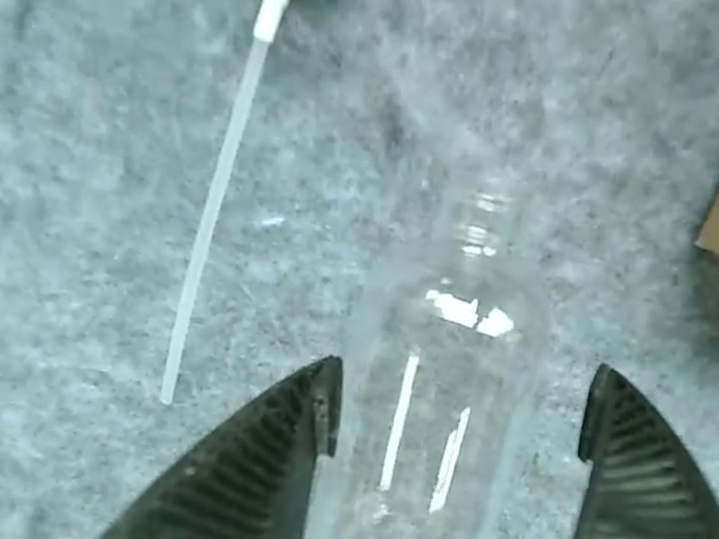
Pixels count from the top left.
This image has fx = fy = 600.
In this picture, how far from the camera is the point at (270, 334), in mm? Roughly 150 mm.
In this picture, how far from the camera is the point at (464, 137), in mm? Roughly 137 mm.
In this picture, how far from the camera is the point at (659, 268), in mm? Roughly 143 mm.
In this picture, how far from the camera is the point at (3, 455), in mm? Roughly 160 mm.
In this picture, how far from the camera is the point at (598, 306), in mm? Roughly 146 mm.
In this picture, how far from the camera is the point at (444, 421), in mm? Roughly 152 mm.
